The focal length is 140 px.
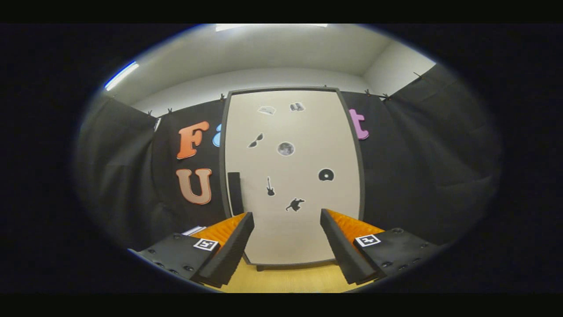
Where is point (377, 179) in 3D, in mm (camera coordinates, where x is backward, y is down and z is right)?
(-795, 119, 596)

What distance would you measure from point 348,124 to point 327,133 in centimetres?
8.3

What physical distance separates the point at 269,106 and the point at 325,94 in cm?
18.6

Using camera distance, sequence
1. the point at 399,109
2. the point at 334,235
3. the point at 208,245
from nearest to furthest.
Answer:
the point at 208,245 → the point at 334,235 → the point at 399,109

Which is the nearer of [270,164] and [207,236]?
[207,236]

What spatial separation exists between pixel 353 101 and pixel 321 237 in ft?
3.250

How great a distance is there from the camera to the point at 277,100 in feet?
1.285

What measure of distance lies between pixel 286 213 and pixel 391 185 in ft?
2.771

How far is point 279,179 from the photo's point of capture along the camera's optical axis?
358mm

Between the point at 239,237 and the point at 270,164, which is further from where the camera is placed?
the point at 270,164

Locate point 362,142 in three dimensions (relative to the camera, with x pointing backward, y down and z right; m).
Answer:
(-0.824, -0.164, 0.491)

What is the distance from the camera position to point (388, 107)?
2.852 feet

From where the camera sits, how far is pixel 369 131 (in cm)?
83.1

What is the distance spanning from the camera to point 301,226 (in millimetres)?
343

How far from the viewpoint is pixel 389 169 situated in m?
0.795

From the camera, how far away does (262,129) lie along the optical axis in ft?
1.232

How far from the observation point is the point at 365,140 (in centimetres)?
82.4
